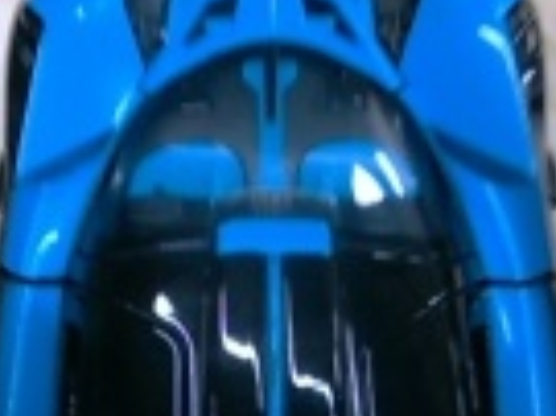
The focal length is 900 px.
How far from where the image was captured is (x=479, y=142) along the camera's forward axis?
107 mm

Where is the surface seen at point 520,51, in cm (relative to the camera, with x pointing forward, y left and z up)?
(11.4, -2.9, 1.9)

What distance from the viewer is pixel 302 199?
10.0 cm

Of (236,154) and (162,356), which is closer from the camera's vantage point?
(162,356)

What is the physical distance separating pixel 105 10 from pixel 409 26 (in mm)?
39

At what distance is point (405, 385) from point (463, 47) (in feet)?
0.169

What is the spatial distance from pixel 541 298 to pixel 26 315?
50mm

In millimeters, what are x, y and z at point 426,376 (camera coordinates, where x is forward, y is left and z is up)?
(79, -13, -15)

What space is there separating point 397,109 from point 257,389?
1.87 inches

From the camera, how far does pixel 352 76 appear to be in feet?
0.367

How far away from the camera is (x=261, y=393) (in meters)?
0.074

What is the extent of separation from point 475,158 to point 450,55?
14 millimetres

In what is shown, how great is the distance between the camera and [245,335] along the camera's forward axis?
0.249 ft

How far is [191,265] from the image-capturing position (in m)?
0.091

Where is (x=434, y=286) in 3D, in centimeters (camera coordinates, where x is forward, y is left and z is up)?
(9.5, -1.6, -0.8)

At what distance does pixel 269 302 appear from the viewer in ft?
0.257

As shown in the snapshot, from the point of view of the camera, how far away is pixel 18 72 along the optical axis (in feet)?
0.366

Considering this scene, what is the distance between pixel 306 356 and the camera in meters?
0.075

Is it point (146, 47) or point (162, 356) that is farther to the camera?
point (146, 47)
